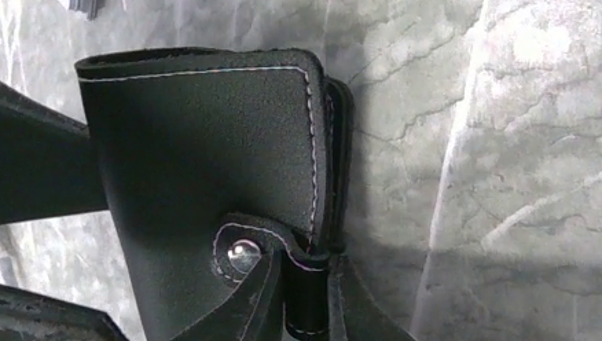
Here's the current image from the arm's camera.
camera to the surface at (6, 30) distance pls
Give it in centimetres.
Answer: 30.5
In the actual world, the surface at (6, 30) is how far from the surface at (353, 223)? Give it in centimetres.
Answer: 24.1
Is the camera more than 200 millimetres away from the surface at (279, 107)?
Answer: No
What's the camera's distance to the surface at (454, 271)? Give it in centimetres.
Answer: 12.4
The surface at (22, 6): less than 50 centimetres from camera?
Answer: Yes
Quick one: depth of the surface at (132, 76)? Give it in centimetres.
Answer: 14.3
